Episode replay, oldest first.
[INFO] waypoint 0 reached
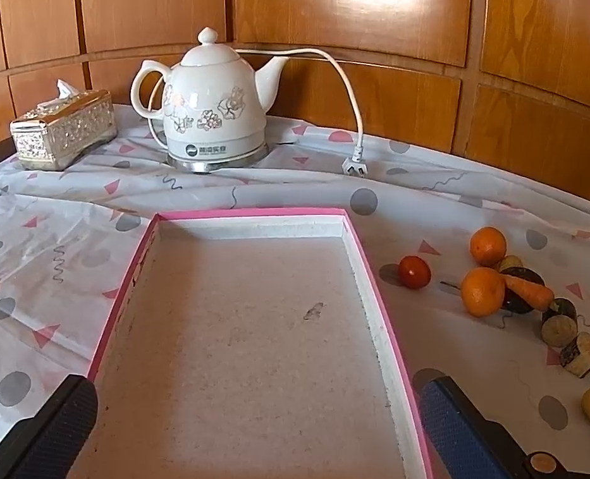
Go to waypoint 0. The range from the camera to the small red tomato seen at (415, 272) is 0.324 m.
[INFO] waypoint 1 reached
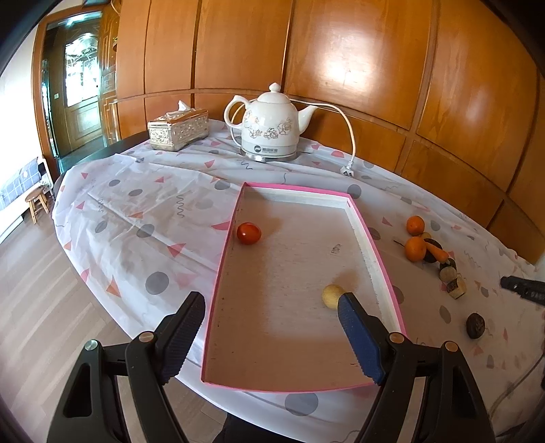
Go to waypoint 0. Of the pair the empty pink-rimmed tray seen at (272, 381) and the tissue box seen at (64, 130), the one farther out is the tissue box.
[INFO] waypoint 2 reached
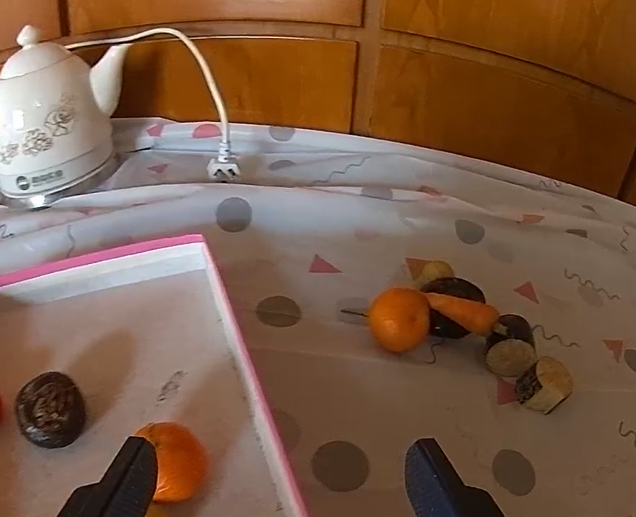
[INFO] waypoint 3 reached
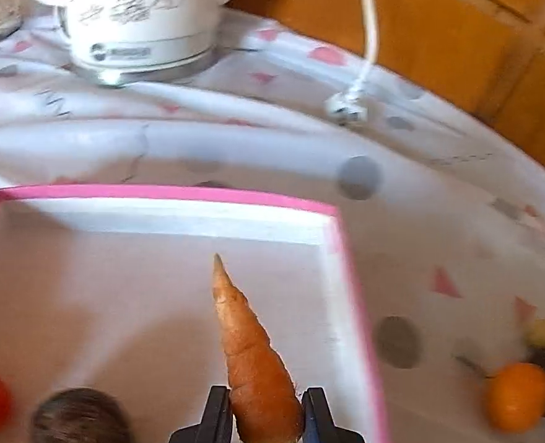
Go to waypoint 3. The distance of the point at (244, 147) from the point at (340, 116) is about 0.104 m.
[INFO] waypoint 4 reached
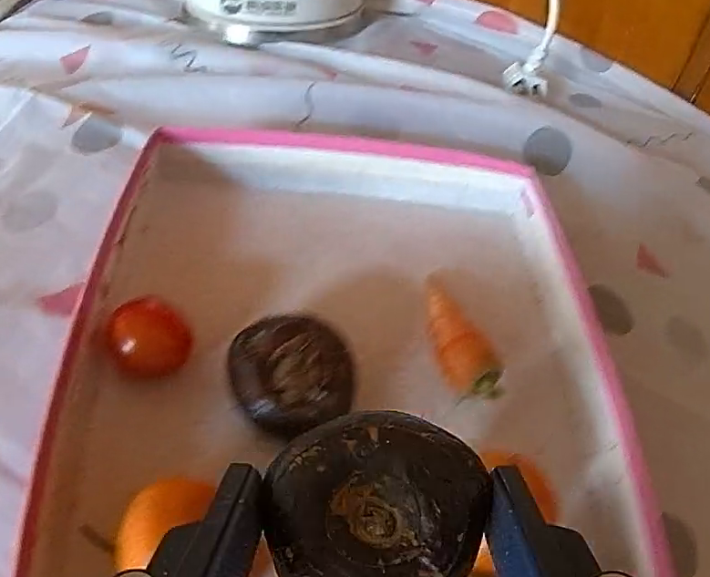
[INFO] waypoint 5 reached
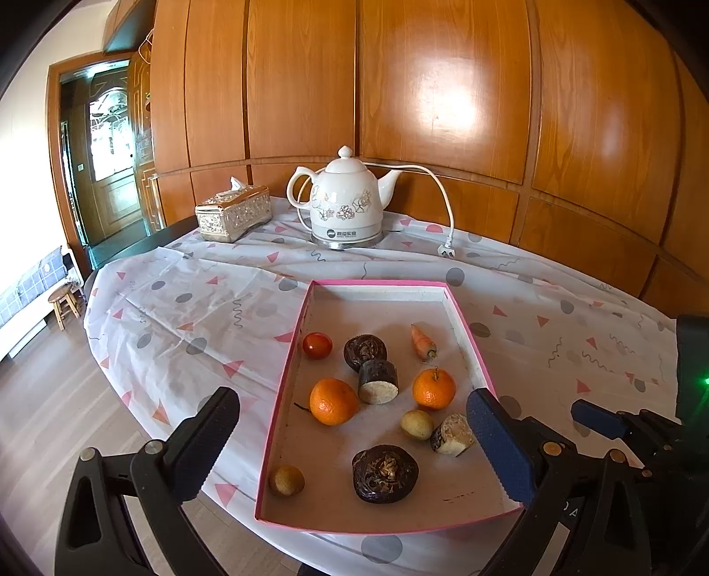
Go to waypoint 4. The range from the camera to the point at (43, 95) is 0.297 m.
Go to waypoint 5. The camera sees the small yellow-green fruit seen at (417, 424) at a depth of 0.203 m.
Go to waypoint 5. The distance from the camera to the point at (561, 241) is 0.444 m.
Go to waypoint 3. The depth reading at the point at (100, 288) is 0.171 m.
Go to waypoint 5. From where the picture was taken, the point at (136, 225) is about 2.786 m away.
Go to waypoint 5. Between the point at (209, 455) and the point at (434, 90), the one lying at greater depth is the point at (434, 90).
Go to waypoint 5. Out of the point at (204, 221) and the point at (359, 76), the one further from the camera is the point at (204, 221).
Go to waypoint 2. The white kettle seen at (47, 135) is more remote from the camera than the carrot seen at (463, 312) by 0.100 m.
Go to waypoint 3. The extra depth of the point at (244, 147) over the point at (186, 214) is 0.052 m.
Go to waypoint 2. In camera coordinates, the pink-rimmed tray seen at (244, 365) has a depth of 0.226 m.
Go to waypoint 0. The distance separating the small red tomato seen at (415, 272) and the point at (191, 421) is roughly 0.217 m.
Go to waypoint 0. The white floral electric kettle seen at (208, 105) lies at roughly 0.480 m from the camera.
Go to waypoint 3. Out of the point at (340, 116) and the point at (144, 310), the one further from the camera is the point at (340, 116).
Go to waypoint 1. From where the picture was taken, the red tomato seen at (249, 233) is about 0.262 m away.
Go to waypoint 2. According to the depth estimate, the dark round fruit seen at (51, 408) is 0.189 m from the camera.
